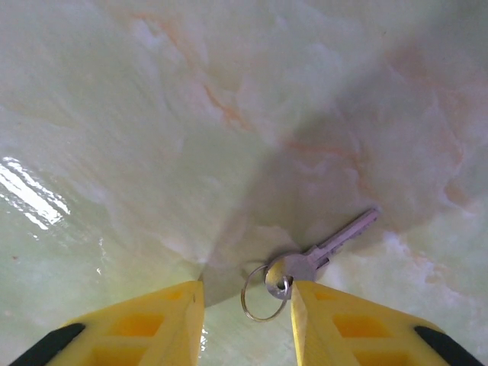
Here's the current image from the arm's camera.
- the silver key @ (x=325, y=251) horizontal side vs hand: right
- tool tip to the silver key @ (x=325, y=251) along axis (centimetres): 0.8
